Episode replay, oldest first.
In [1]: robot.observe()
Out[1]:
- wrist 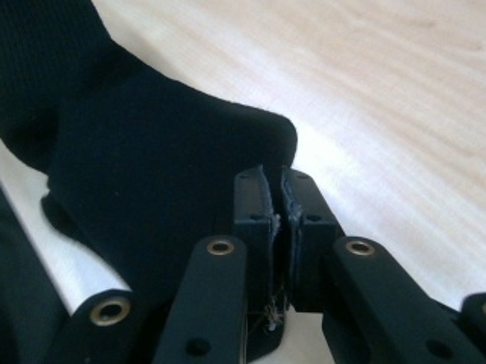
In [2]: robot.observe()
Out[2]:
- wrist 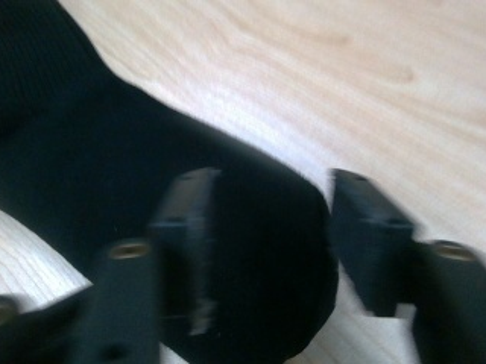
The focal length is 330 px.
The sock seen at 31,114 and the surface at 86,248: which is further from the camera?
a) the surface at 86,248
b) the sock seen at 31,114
b) the sock seen at 31,114
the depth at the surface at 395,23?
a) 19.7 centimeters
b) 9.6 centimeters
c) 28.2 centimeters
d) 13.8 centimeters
a) 19.7 centimeters
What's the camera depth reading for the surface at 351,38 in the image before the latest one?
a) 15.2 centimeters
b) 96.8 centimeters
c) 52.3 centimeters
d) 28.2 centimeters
d) 28.2 centimeters
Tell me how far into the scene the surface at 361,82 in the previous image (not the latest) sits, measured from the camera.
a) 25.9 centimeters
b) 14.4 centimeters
a) 25.9 centimeters
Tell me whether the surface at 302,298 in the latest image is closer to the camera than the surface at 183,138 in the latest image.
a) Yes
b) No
a) Yes
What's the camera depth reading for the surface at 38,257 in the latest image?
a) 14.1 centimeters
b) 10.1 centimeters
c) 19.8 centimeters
a) 14.1 centimeters
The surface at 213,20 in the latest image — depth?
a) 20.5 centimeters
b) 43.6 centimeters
a) 20.5 centimeters
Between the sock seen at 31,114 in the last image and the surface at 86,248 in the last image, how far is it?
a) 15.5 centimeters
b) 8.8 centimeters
b) 8.8 centimeters
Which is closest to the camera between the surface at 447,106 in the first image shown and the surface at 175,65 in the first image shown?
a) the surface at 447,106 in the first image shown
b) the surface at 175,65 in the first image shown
a) the surface at 447,106 in the first image shown
